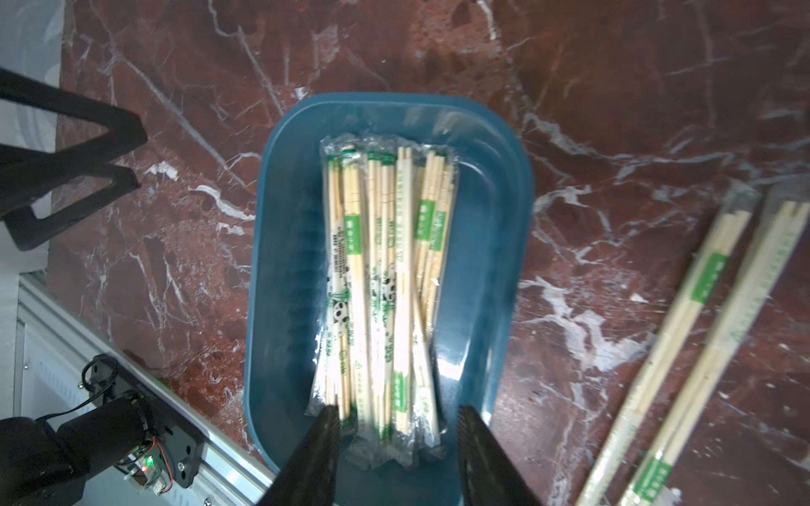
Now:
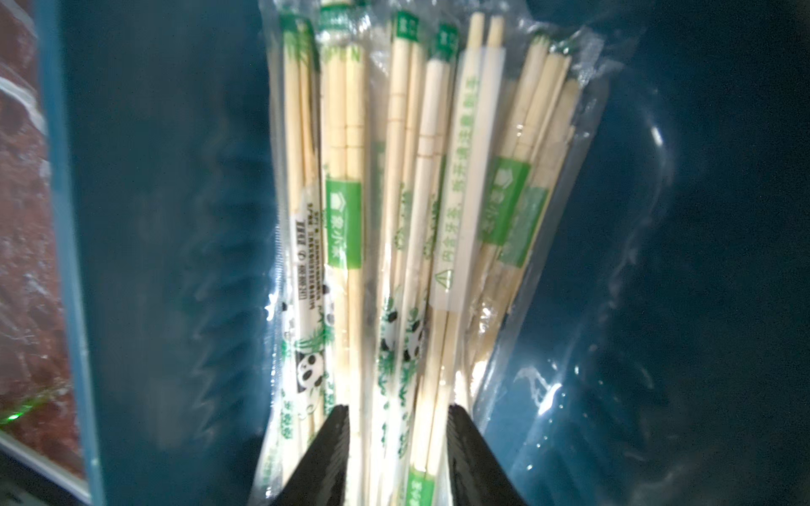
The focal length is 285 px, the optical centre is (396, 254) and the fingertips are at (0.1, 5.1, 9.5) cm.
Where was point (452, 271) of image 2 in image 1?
[401, 252]
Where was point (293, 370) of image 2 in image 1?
[331, 311]
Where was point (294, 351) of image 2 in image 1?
[332, 300]
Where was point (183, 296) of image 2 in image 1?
[281, 276]
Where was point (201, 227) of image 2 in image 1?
[292, 242]
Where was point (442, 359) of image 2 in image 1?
[403, 299]
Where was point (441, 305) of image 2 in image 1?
[400, 270]
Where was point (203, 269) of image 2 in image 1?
[291, 262]
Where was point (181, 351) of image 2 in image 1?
[279, 300]
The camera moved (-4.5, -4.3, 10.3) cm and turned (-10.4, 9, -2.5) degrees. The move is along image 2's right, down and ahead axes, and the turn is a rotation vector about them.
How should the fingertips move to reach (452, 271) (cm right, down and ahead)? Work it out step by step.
In image 1: (401, 252)
Lens distortion: small
Without the rotation = (401, 252) rotated by (10.4, -9, 2.5) degrees = (357, 198)
Parallax in x = 357 - 452 = -95 px
Pixels from centre = 357 - 396 = -39 px
Depth = (focal length * move right - pixels from centre * move ahead) / parallax = (285 * (-4.5) - (-39) * 10.3) / (-95) = (-1282.5 - (-401.7)) / (-95) = -880.8 / (-95) = 9.3 cm
Right of the camera = (x - centre x) * depth / focal length = (452 - 396) * 9.3 / 285 = 1.8 cm
Down from the camera = (y - centre y) * depth / focal length = (271 - 254) * 9.3 / 285 = 0.6 cm
Offset = (right, down, depth) - fingertips = (1.8, 0.6, 9.3) - (0.1, 5.1, 9.5) = (1.7, -4.5, -0.2) cm
Would the fingertips close on that exact spot? no
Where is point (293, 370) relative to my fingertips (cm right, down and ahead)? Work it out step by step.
In image 1: (331, 311)
Lens distortion: small
Without the rotation = (331, 311) rotated by (10.4, -9, 2.5) degrees = (282, 256)
Parallax in y = 256 - 370 = -114 px
Pixels from centre = 256 - 254 = 2 px
Depth = (focal length * move down - pixels from centre * move ahead) / parallax = (285 * (-4.3) - 2 * 10.3) / (-114) = (-1225.5 - 20.6) / (-114) = -1246.1 / (-114) = 10.9 cm
Right of the camera: about -4.0 cm
Down from the camera: about 4.2 cm
Offset = (right, down, depth) - fingertips = (-4.0, 4.2, 10.9) - (0.1, 5.1, 9.5) = (-4.1, -0.9, 1.4) cm
Would the fingertips close on that exact spot? no
